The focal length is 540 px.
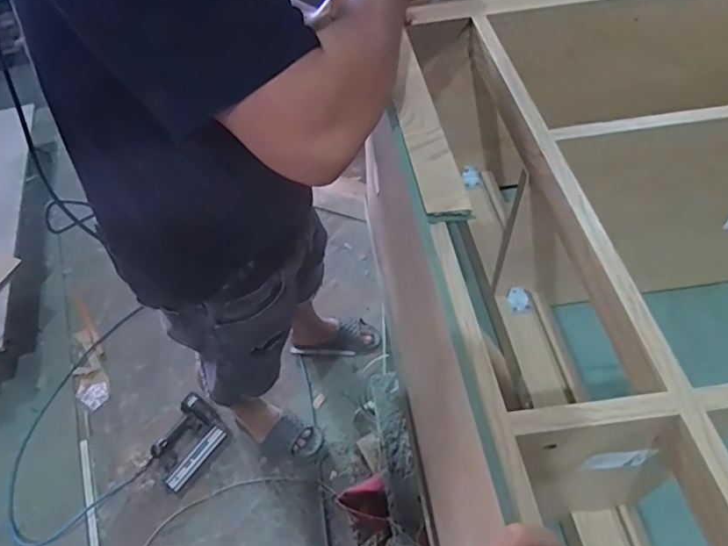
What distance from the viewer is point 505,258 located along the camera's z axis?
27.69 inches

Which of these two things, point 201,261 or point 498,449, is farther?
point 201,261

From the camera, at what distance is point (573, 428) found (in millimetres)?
390

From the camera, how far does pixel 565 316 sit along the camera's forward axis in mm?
798

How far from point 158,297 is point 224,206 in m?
0.198

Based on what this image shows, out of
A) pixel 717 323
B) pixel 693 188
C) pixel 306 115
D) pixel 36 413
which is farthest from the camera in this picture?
pixel 36 413

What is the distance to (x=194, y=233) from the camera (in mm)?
665

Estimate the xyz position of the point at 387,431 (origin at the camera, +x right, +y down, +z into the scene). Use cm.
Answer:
(4.7, 34.7, 119.2)

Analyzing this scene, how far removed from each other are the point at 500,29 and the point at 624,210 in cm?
28.2

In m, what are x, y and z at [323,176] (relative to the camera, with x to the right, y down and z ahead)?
(-0.036, -0.083, 0.463)

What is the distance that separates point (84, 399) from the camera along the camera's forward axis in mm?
1548

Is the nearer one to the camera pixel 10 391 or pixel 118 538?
pixel 118 538

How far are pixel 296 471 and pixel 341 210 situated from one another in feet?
3.193

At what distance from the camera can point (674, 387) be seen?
39.9 centimetres

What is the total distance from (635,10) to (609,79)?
0.286 ft

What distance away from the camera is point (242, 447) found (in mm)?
1469

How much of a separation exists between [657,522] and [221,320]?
61.7 centimetres

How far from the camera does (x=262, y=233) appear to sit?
72.1 centimetres

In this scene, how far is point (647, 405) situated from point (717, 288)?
562mm

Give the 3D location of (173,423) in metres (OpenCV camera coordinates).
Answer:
(-0.541, 0.424, 1.499)

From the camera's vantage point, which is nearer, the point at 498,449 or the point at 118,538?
the point at 498,449

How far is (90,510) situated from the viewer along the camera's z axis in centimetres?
134.4

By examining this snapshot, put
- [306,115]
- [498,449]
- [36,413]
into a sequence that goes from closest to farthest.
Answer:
[498,449]
[306,115]
[36,413]
